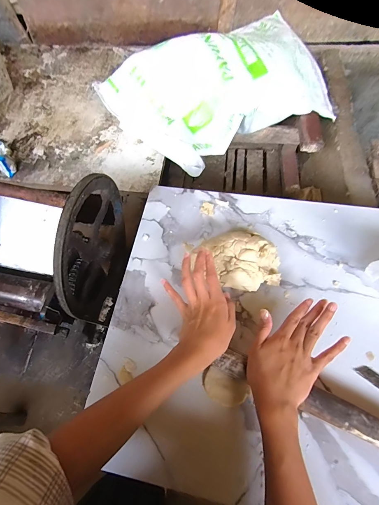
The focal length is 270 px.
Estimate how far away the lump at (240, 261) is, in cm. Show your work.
Edges: (191, 262), (280, 262)
True size ≈ 14.5 cm
Size in pixels = 280 − 191 = 89 px
Distance from the camera = focal length × true size ÷ size in pixels = 270 × 14.5 ÷ 89 = 44.0 cm
